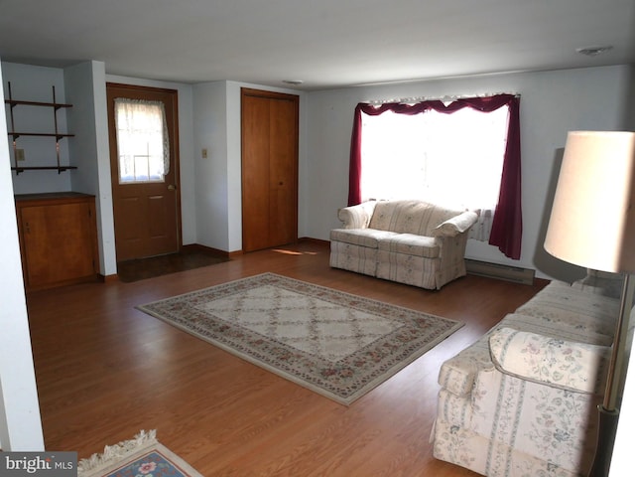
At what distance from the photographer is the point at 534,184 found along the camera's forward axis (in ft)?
16.6

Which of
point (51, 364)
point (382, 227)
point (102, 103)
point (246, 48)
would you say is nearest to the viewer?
point (51, 364)

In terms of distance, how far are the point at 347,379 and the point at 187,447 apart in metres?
1.10

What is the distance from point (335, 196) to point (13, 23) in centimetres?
443

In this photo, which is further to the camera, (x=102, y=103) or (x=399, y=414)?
(x=102, y=103)

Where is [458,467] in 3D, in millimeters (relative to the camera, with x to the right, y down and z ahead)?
(673, 1088, 2201)

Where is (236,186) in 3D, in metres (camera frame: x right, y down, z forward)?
(-1.08, -0.70, 6.19)

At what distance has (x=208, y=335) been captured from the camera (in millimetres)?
3625

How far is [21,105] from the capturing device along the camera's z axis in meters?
5.00

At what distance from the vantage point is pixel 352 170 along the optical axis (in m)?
6.38

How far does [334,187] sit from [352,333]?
3478 millimetres

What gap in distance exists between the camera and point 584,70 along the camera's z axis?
4.63m

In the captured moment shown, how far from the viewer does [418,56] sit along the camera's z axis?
13.5 feet

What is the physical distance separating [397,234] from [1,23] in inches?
164

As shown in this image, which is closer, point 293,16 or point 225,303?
point 293,16

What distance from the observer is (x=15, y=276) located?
1.73 m

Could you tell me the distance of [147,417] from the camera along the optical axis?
8.32 feet

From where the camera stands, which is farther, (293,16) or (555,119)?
(555,119)

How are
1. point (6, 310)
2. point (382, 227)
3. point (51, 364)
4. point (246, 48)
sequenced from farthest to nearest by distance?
point (382, 227) > point (246, 48) > point (51, 364) > point (6, 310)

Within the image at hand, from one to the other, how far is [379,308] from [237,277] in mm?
1778

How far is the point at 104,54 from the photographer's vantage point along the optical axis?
4328mm

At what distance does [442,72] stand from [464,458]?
4.00m

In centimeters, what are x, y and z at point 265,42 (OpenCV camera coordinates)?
(-42, -156, 369)
